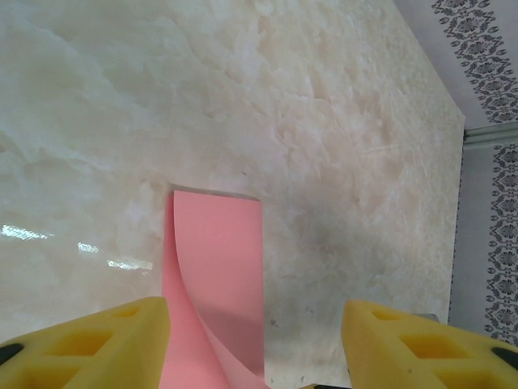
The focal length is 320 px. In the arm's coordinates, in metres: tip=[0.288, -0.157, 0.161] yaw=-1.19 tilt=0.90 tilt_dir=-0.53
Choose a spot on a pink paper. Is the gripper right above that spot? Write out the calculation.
Pink paper: at (213, 239)
Going straight down, the gripper lands at: (90, 258)
Offset right in the picture ≈ 0.092 m
Offset up in the picture ≈ 0.007 m
Picture right, in the arm's axes = (cos(yaw), sin(yaw)) = (cos(-1.19), sin(-1.19)) = (0.372, -0.928)
Picture up, in the arm's axes = (-sin(yaw), cos(yaw)) = (0.928, 0.372)
Move = offset right × picture right + offset up × picture up = 0.092 × (0.372, -0.928) + 0.007 × (0.928, 0.372) = (0.041, -0.083) m
New position = tip + move = (0.288, -0.157) + (0.041, -0.083) = (0.329, -0.240) m
Distance to move = √(0.041² + (-0.083)²) = 0.093 m
Lined up (within 0.02 m)? 0.093 ≥ 0.02, so no
